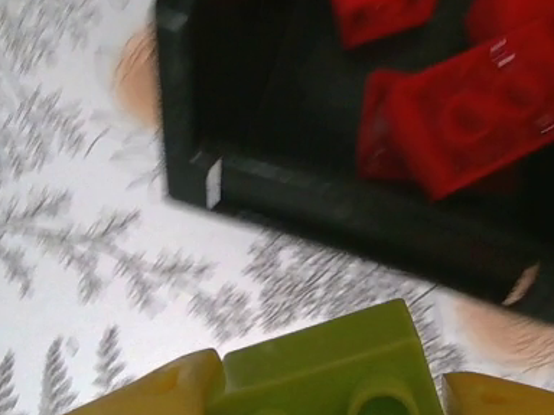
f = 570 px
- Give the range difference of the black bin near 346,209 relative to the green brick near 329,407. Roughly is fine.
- 74 millimetres
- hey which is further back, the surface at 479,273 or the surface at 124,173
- The surface at 124,173
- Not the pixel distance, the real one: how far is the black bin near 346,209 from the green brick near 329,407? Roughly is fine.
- 80 millimetres
